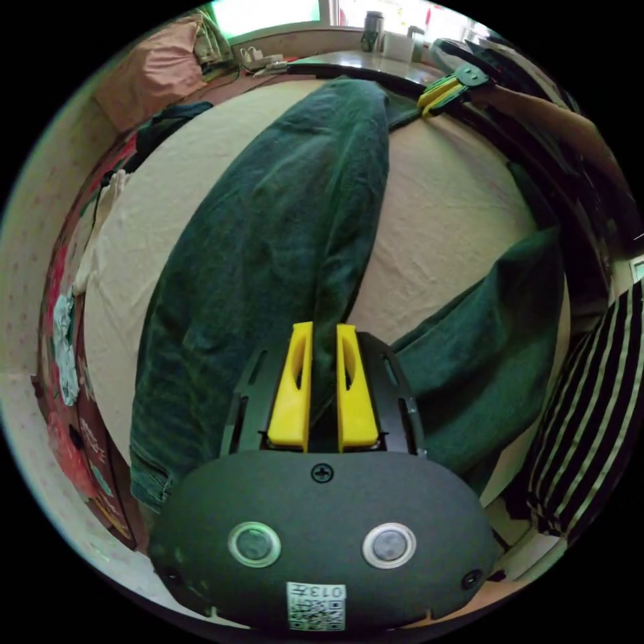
Q: Estimate how far from the lens point x=338, y=496 is.
A: It's 4.1 cm away.
Q: I'd like the distance from the camera to point x=378, y=480.
A: Close to 4.4 cm.
Q: Find the real distance, not the image one, between point x=338, y=496 and point x=202, y=188.
A: About 46.2 cm apart.
Q: I'd like the distance from the camera to point x=202, y=188.
A: 26.3 cm or so.
